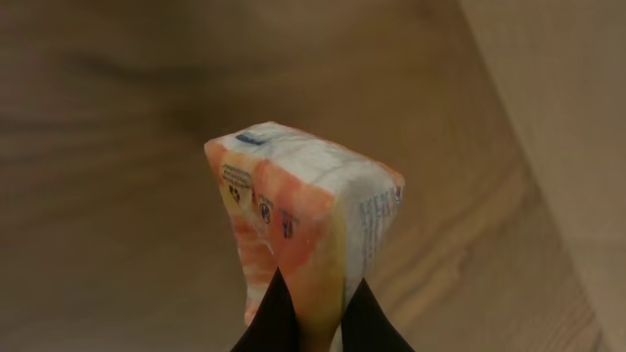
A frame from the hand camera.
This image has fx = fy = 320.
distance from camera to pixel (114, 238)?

About 19.1 centimetres.

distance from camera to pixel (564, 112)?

About 36.6 centimetres.

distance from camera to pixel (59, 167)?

About 18.5 centimetres.

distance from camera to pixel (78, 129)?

About 19.3 centimetres.

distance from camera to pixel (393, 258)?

About 27.7 centimetres.

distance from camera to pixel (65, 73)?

About 19.4 centimetres.

